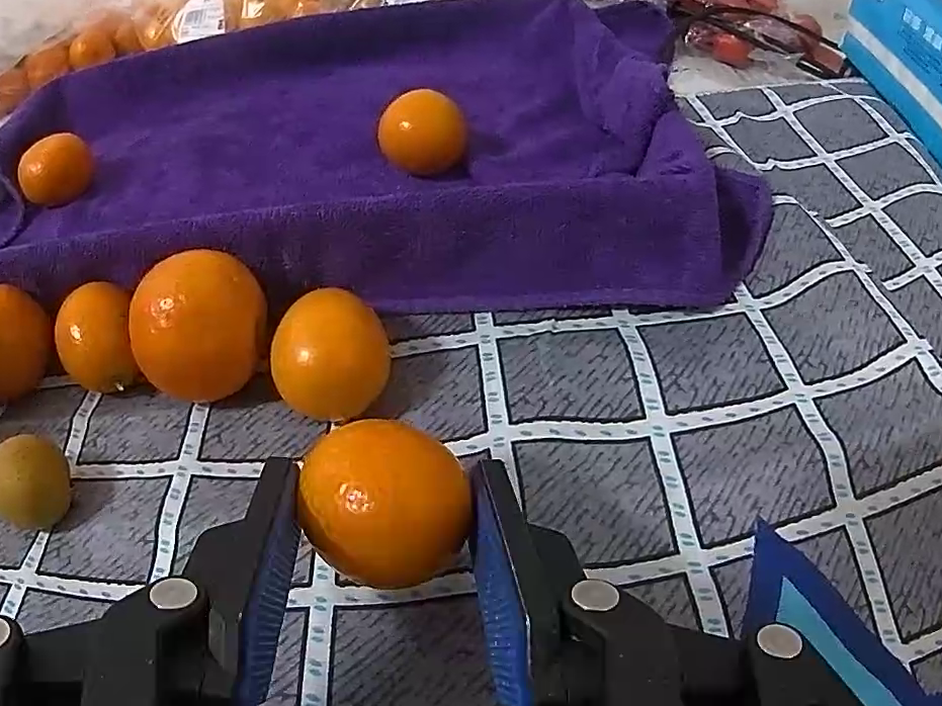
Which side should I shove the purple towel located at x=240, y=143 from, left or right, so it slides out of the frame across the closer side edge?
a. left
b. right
b
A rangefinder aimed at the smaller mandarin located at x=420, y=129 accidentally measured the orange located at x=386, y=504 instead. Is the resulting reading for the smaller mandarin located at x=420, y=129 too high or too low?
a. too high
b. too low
b
